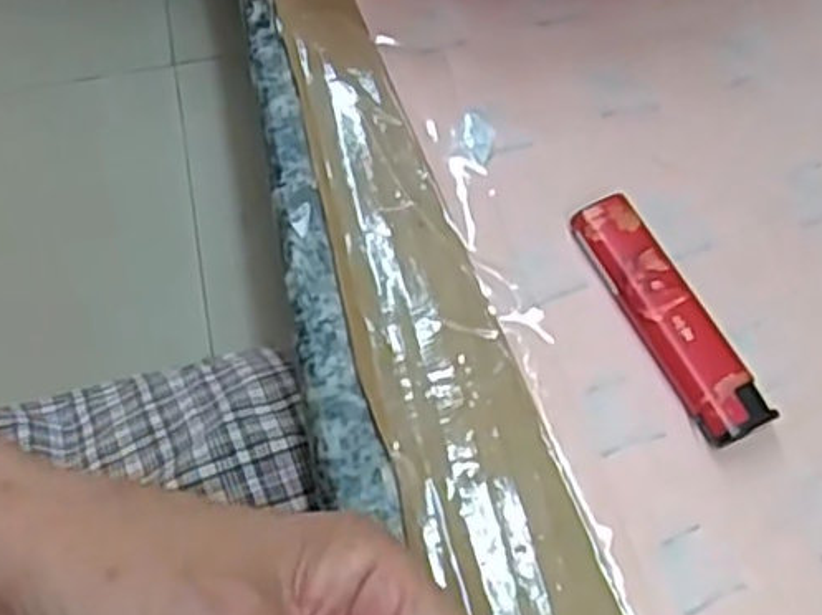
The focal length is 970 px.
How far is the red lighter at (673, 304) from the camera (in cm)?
27.2
